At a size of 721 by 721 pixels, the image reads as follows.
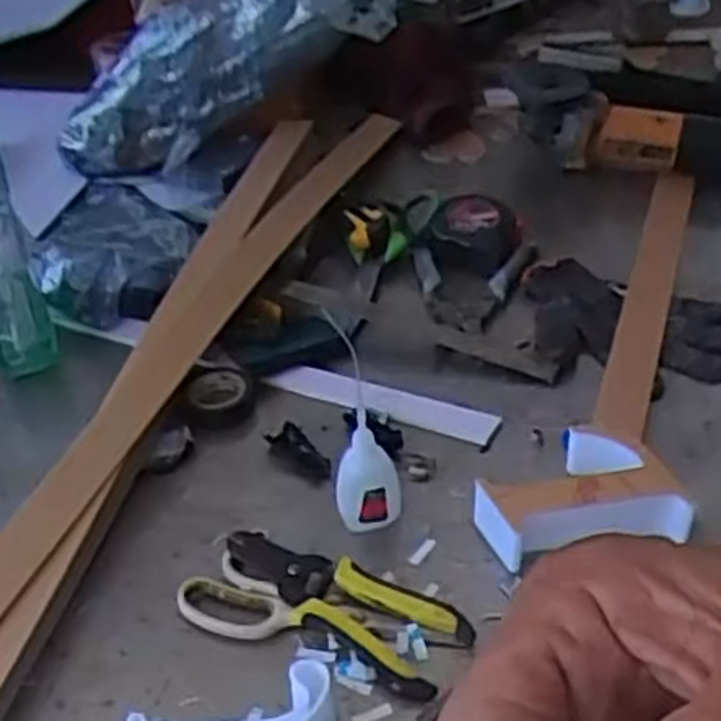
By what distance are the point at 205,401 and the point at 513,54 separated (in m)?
0.736

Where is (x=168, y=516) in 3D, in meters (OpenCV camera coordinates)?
(-0.138, 0.113, 0.718)

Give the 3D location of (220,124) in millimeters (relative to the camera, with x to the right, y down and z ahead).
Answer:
(-157, -263, 1148)

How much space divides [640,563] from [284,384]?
657 millimetres

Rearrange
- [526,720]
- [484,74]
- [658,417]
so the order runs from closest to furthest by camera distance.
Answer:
[526,720]
[658,417]
[484,74]

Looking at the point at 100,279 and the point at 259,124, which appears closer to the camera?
the point at 100,279

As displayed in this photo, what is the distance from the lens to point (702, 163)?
43.00 inches

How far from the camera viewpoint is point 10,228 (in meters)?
0.809

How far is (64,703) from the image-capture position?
61.1 cm

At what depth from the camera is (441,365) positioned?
0.862 m

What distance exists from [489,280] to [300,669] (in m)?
0.473

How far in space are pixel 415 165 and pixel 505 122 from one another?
142 mm

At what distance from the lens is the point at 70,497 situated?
2.402 ft

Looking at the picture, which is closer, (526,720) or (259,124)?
(526,720)

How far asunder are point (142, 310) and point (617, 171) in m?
0.552

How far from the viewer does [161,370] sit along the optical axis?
85.4 cm

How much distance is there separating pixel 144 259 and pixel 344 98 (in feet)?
1.169

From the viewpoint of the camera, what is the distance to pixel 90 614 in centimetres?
65.9

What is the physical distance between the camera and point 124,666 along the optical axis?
24.69 inches

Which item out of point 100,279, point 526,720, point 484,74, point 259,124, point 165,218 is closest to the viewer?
point 526,720

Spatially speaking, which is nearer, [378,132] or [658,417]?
[658,417]

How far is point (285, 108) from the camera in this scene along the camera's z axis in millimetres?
1138

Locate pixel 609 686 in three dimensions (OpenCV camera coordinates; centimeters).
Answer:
(4.8, 6.2, 18.8)
